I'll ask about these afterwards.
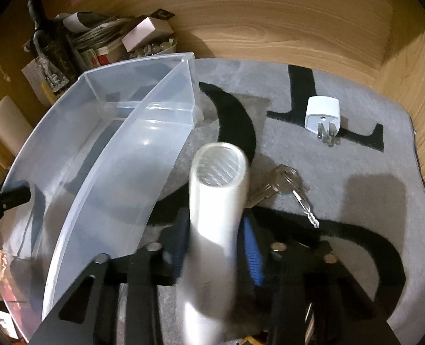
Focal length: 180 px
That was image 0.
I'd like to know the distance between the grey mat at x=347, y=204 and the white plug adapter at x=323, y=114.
8.7 centimeters.
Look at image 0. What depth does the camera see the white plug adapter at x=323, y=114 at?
13.9 centimeters.
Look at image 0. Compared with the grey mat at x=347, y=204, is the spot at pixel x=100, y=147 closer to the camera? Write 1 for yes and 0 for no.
0
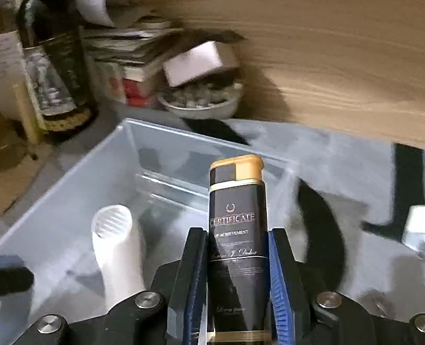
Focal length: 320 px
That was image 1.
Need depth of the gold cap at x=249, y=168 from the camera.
12.9 centimeters.
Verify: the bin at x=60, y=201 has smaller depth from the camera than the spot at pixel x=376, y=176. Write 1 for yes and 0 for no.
1
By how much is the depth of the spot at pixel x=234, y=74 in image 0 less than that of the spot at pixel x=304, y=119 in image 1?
20.8 centimeters.
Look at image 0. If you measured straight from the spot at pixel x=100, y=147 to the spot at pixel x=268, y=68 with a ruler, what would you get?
26.7 centimeters.
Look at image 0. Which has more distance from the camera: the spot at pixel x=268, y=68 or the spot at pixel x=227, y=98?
The spot at pixel x=268, y=68.
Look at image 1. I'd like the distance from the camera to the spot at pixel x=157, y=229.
28.9 centimeters.
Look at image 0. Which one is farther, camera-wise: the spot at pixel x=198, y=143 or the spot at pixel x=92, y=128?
The spot at pixel x=92, y=128.
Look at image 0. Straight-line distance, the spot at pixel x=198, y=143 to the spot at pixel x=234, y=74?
14.1 centimeters.
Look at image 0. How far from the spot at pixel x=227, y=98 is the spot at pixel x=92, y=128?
19.0 centimeters.
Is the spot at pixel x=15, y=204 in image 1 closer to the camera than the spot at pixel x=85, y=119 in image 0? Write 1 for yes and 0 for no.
0
